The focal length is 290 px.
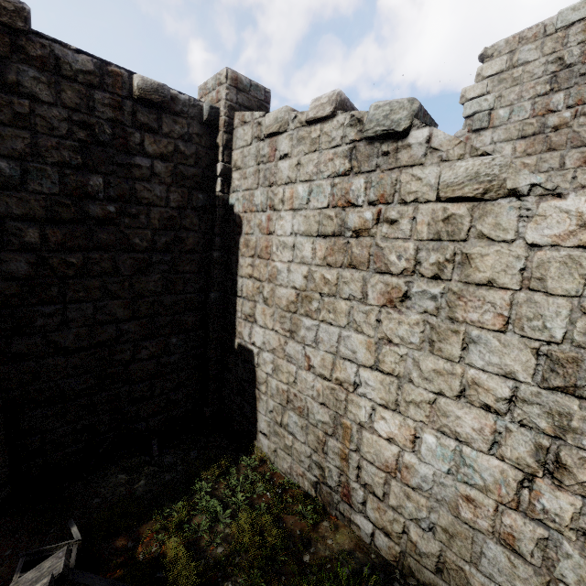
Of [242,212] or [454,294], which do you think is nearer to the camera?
[454,294]

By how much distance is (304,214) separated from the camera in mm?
5195

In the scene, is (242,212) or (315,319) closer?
(315,319)

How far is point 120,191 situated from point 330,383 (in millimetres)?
5317

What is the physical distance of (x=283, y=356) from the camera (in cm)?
571

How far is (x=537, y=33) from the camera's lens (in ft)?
21.6

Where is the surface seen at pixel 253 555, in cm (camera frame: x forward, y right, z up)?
(412, -56, -369)

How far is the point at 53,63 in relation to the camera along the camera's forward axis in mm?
4742

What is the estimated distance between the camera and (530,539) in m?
3.11

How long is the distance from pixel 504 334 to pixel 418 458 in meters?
1.99

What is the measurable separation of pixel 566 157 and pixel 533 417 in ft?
20.5

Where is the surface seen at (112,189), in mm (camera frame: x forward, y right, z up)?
(5559, -3431, 1954)

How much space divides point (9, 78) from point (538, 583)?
9430mm

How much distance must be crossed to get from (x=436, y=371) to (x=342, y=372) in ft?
4.76

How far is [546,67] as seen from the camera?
6.49 meters

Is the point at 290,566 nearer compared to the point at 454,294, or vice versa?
the point at 454,294

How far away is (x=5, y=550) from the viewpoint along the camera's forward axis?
4.25 metres

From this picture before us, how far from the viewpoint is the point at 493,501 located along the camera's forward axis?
10.9 ft

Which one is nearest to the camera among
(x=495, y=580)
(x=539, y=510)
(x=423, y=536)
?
(x=539, y=510)

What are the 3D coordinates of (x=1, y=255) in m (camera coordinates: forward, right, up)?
(4.66, -4.64, 0.60)

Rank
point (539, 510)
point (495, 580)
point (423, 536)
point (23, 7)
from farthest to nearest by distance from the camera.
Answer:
point (23, 7) > point (423, 536) > point (495, 580) > point (539, 510)

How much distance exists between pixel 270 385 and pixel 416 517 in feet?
10.5

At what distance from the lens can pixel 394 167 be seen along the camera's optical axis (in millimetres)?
3988
